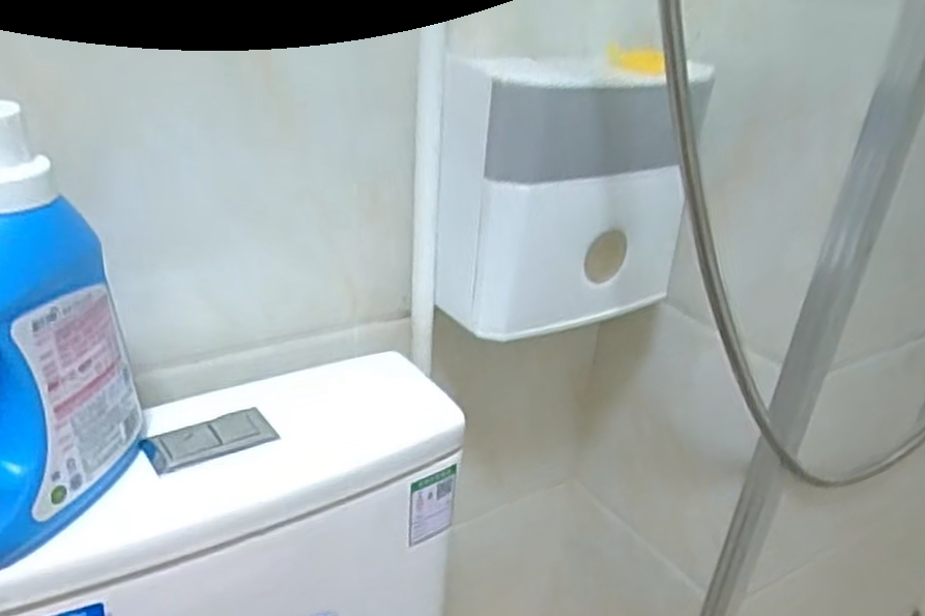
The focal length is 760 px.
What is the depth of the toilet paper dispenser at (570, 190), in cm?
66.2
